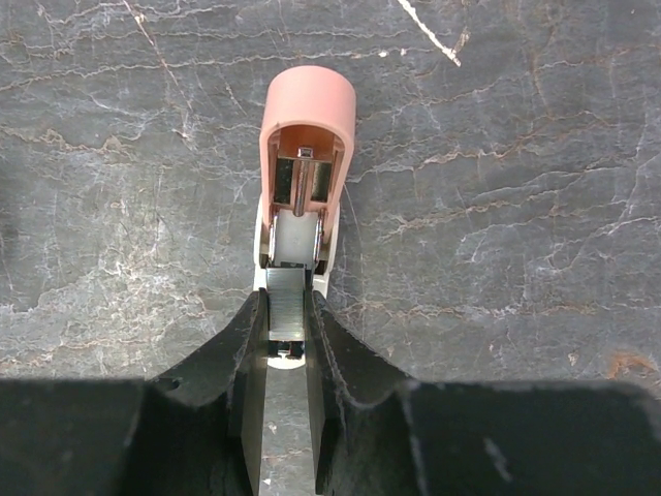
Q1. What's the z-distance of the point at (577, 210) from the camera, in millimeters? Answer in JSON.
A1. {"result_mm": 176}

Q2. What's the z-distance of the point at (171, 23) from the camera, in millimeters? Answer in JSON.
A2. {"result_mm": 156}

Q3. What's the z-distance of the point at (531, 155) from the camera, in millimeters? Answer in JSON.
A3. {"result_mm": 172}

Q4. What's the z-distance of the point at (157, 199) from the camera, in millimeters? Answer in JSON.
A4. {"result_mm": 165}

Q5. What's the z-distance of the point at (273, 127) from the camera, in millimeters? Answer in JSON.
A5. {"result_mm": 97}

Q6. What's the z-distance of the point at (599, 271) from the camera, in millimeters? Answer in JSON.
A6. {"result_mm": 180}

